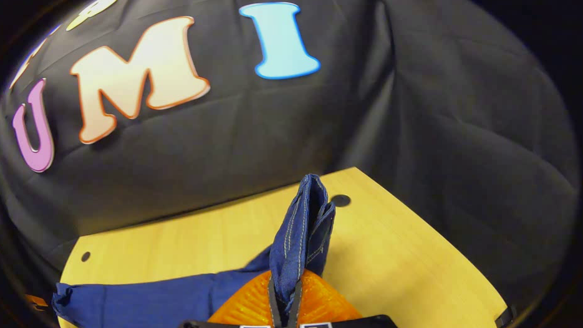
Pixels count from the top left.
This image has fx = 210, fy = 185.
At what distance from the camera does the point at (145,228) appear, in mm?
370 mm.
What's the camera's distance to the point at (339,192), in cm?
42.8 cm.
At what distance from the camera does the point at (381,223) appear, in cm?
31.1 cm.
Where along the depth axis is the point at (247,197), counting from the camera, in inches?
18.5 in.
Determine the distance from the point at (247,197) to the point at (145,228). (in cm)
28.1 cm.
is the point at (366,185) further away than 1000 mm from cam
No.
